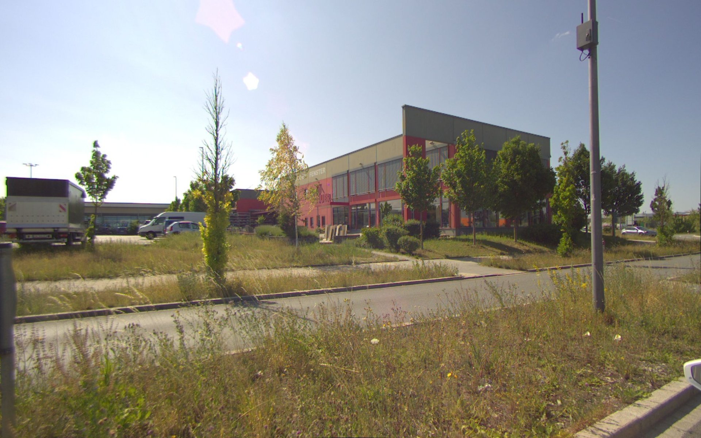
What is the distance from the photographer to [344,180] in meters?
52.2

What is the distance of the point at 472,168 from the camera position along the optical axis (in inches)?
978

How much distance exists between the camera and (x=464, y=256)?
2011cm

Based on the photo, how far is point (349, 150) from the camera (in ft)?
167

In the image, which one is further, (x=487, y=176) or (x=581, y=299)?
(x=487, y=176)

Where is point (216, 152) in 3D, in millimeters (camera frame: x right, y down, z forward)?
(-3498, -1710, 9219)

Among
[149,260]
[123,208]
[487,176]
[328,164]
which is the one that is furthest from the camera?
[123,208]

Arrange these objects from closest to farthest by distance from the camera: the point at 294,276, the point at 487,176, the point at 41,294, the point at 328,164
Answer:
the point at 41,294, the point at 294,276, the point at 487,176, the point at 328,164

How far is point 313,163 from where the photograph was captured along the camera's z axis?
2377 inches

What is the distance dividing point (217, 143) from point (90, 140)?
38.2 feet

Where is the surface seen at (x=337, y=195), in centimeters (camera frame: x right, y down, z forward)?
(-240, -378, 5393)

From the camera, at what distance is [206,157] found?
9324mm

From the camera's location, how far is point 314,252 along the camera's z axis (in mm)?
18274

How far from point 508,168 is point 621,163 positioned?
22.6m

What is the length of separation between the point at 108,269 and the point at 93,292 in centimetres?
346

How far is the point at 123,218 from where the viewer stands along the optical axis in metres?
77.9

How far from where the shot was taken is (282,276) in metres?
10.5

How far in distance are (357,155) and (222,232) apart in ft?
134

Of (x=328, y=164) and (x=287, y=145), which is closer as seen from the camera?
(x=287, y=145)

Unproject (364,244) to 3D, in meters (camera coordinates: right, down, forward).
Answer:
(0.70, 1.31, 21.47)

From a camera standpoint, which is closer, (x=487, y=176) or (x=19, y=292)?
(x=19, y=292)

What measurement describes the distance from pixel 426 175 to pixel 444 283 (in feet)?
42.6

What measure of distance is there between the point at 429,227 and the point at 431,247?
8.22 meters
